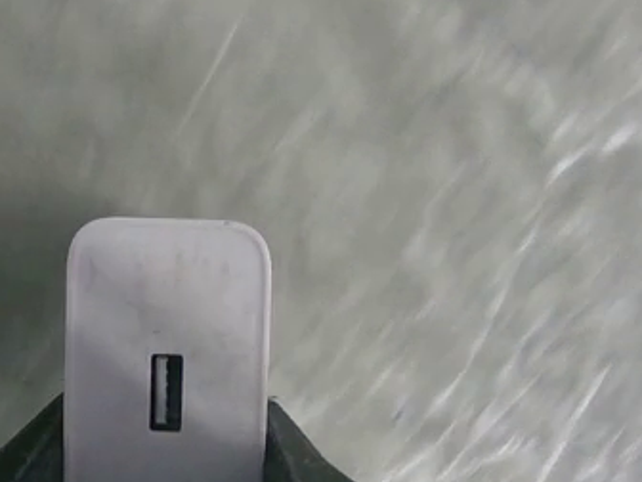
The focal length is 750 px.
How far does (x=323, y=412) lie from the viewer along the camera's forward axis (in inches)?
9.75

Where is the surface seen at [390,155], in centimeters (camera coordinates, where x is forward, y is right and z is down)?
(24.0, 2.0, -2.6)

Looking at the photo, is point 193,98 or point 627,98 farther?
point 627,98

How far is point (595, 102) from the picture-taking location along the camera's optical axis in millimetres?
323

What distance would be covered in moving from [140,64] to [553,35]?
17.2 cm

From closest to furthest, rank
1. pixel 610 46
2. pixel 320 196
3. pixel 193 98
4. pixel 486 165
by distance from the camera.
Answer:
pixel 193 98 → pixel 320 196 → pixel 486 165 → pixel 610 46

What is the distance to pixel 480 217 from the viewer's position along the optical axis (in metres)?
0.285

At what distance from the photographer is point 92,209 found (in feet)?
0.549

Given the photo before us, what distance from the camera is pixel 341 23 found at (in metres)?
0.211

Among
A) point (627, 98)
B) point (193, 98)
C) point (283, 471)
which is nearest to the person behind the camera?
point (283, 471)

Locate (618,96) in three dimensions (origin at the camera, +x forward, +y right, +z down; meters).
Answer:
(0.334, 0.119, -0.058)

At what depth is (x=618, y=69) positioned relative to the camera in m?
0.328

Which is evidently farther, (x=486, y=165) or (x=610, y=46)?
(x=610, y=46)

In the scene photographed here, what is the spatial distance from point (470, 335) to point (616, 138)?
0.111 metres

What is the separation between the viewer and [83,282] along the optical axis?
0.106 meters

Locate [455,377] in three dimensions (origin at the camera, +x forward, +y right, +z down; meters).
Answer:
(0.302, 0.052, 0.054)

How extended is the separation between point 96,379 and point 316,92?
0.405ft

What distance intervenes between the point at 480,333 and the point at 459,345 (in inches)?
0.55

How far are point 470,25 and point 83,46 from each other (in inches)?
5.40

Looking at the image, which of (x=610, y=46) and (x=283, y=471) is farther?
(x=610, y=46)

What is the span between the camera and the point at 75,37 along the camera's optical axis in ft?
0.511

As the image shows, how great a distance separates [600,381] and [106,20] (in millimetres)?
334

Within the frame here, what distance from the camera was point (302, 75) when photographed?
0.205 m
